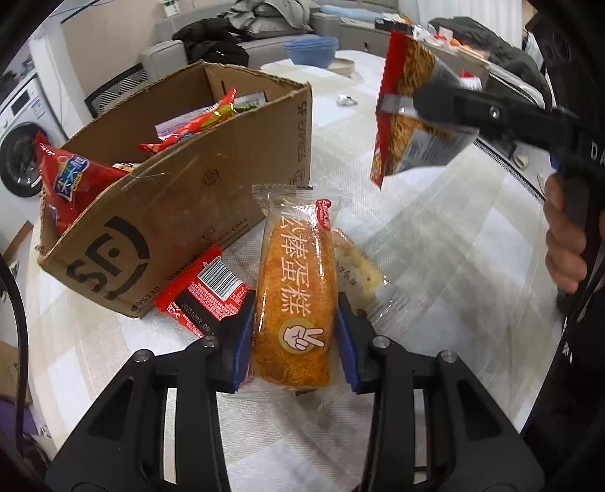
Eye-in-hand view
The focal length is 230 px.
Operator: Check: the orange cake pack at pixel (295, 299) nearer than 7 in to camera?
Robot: yes
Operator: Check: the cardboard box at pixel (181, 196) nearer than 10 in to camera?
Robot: yes
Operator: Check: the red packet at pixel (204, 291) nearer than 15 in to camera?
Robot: yes
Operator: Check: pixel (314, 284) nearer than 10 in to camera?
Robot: yes
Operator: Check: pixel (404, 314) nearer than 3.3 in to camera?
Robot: no
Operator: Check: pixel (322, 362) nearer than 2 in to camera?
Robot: no
